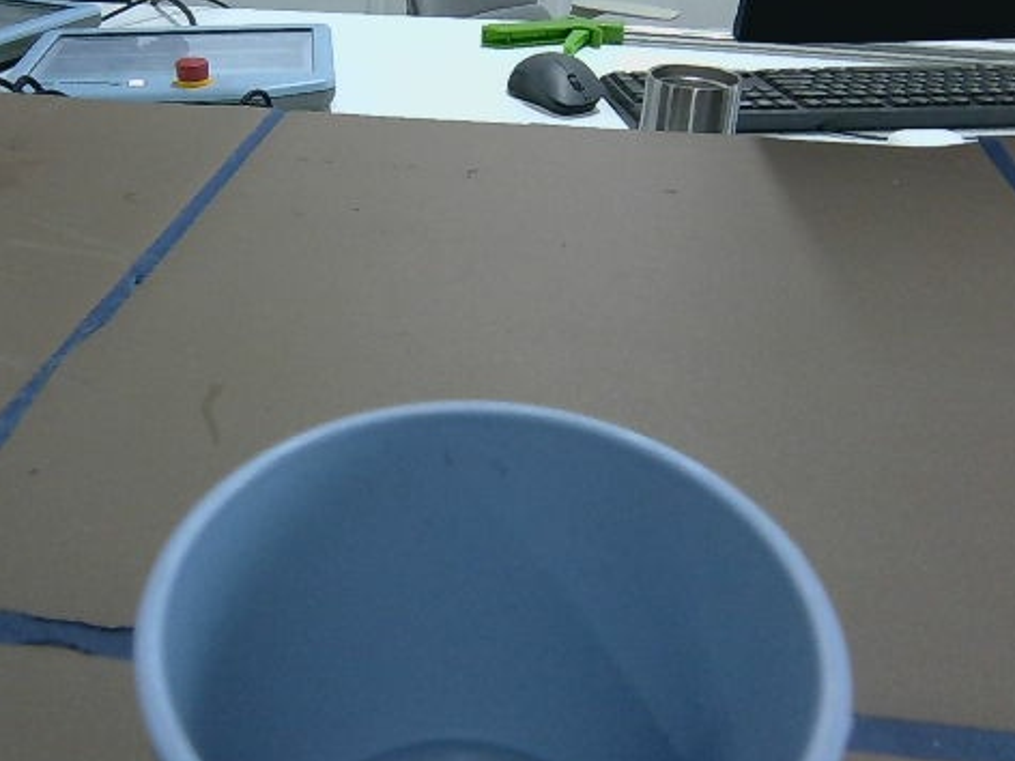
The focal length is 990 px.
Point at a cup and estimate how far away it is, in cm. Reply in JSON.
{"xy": [575, 594], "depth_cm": 16.9}
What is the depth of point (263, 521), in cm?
14.9
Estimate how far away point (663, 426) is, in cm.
32.5
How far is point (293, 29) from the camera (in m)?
1.048
